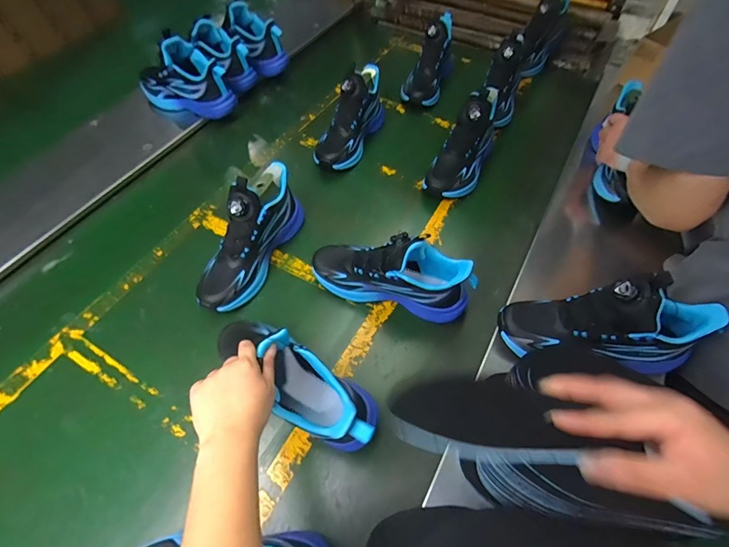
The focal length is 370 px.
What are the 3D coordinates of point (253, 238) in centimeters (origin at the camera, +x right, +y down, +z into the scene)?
(-18.1, -5.8, 61.6)

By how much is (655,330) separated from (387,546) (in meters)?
0.401

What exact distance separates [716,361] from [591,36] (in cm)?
118.0

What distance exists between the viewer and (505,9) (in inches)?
50.71

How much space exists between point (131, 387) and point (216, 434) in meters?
0.331

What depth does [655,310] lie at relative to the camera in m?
0.432

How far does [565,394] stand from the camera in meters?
0.287

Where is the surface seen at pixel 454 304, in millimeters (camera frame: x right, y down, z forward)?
(141, 48, 578)

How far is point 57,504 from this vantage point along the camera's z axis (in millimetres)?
483

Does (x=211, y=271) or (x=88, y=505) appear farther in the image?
(x=211, y=271)

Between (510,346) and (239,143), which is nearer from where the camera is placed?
(510,346)

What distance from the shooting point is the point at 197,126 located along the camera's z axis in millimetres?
911

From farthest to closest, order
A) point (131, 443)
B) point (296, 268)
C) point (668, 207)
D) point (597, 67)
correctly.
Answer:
point (597, 67)
point (296, 268)
point (131, 443)
point (668, 207)

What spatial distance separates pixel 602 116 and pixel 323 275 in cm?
72.4

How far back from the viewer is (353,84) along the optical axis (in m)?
0.783

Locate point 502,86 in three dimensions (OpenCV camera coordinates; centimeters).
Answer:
(33.5, -45.2, 89.3)

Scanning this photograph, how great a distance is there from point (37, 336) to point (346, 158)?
0.639 meters

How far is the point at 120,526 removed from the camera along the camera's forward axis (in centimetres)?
46.9

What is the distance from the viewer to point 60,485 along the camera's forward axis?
496 mm

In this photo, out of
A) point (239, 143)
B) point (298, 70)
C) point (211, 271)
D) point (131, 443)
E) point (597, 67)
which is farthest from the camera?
point (597, 67)

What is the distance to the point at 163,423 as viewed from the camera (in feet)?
1.756

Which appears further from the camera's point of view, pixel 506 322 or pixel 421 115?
pixel 421 115

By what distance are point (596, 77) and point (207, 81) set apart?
1.160 m
